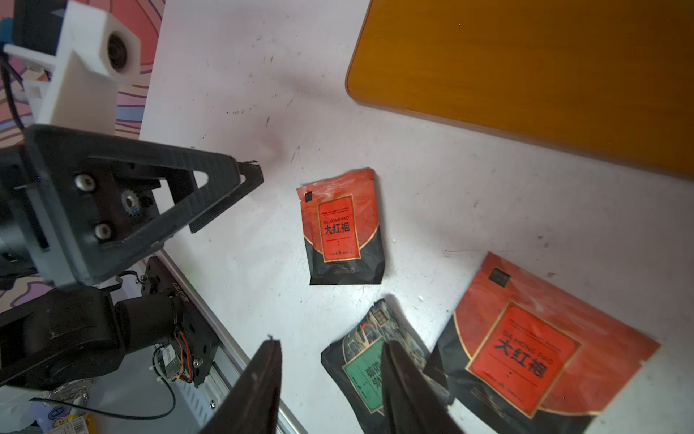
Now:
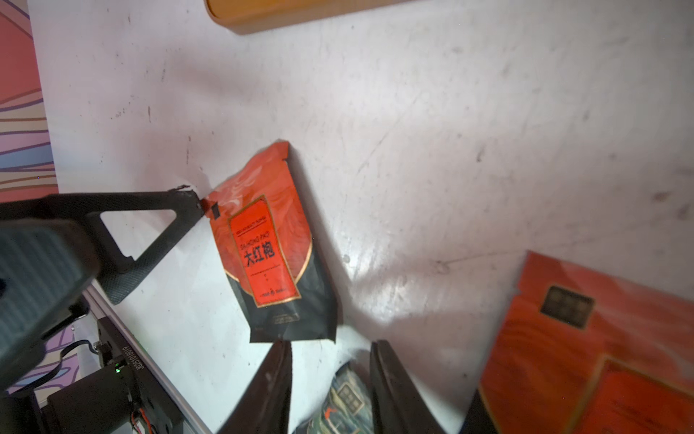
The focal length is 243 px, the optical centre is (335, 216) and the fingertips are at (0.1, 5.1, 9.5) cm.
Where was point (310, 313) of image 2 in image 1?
[363, 269]
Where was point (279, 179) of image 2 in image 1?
[365, 188]
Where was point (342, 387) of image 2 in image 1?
[377, 310]
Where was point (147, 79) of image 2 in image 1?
[273, 100]
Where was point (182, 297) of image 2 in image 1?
[253, 249]
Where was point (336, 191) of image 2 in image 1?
[397, 204]
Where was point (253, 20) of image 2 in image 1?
[372, 103]
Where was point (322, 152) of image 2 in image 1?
[394, 181]
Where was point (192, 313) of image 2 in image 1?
[257, 262]
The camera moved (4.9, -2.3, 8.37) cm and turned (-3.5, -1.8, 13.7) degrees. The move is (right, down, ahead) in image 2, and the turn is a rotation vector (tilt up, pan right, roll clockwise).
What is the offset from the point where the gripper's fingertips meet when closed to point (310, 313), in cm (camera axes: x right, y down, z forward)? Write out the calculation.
Same point in image 1: (363, 269)
Lens distortion: small
Without the rotation = (363, 269) rotated by (3.5, 1.8, -13.7) degrees = (380, 245)
Parallax in x = 380 − 310 = 70 px
Pixels from centre = 380 − 335 = 45 px
Depth = (focal length × move right − pixels from centre × move ahead) / parallax = (243 × 4.9 − 45 × 8.37) / 70 = (1190.7 − 376.65) / 70 = 814.05 / 70 = 11.6 cm
Right of the camera ≈ -1.2 cm
Down from the camera ≈ 4.3 cm
Offset = (right, down, depth) − fingertips = (-1.2, 4.3, 11.6) − (0.1, 5.1, 9.5) = (-1.3, -0.8, 2.1) cm
Between the fingers? no
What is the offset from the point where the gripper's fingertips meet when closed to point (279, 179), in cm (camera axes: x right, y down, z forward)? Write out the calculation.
Same point in image 1: (365, 188)
Lens distortion: small
Without the rotation = (365, 188) rotated by (3.5, 1.8, -13.7) degrees = (364, 165)
Parallax in x = 364 − 279 = 85 px
Pixels from centre = 364 − 335 = 29 px
Depth = (focal length × move right − pixels from centre × move ahead) / parallax = (243 × 4.9 − 29 × 8.37) / 85 = (1190.7 − 242.73) / 85 = 947.97 / 85 = 11.2 cm
Right of the camera = (x − centre x) × depth / focal length = (279 − 335) × 11.2 / 243 = -2.6 cm
Down from the camera = (y − centre y) × depth / focal length = (179 − 216) × 11.2 / 243 = -1.7 cm
Offset = (right, down, depth) − fingertips = (-2.6, -1.7, 11.2) − (0.1, 5.1, 9.5) = (-2.7, -6.8, 1.7) cm
Between the fingers? no
